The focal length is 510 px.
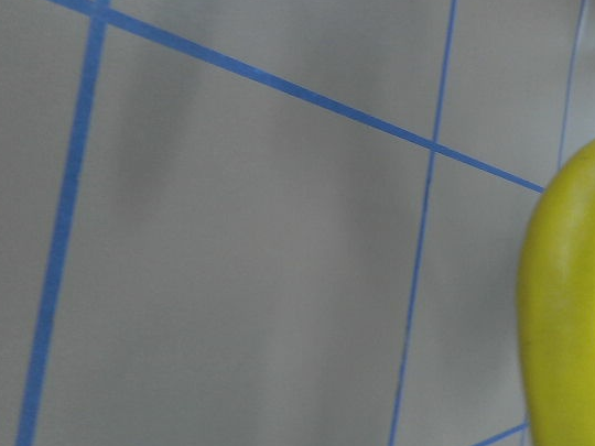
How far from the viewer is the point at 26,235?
30.3cm

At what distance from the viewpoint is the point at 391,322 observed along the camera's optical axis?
56.8cm

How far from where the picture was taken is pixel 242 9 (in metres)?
0.39

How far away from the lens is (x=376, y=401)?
560mm

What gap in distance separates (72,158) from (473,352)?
0.59m

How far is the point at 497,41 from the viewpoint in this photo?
0.68 m

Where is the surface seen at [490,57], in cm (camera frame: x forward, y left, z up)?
(67.1, -25.9, 22.1)

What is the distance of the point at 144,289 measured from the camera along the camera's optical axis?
357 mm

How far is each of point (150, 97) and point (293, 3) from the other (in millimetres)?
158

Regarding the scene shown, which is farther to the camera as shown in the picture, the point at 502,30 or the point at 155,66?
the point at 502,30

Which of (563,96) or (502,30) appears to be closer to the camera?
(502,30)

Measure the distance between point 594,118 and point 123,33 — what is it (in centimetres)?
96.5

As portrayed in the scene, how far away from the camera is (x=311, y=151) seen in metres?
0.46

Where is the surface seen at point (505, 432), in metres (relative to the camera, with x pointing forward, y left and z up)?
(0.818, -0.336, -0.339)

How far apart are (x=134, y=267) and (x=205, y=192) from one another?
0.07 meters

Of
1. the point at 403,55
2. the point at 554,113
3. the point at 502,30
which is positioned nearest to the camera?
the point at 403,55

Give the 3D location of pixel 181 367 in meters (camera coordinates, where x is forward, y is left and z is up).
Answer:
(0.384, 0.086, -0.107)

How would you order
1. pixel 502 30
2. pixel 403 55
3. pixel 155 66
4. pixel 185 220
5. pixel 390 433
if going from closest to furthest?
pixel 155 66, pixel 185 220, pixel 403 55, pixel 390 433, pixel 502 30

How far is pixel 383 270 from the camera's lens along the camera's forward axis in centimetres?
54.9

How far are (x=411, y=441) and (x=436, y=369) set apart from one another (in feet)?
0.30

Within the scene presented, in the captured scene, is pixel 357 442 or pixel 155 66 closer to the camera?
pixel 155 66

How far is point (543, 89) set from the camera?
80.2cm

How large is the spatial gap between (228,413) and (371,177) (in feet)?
0.85
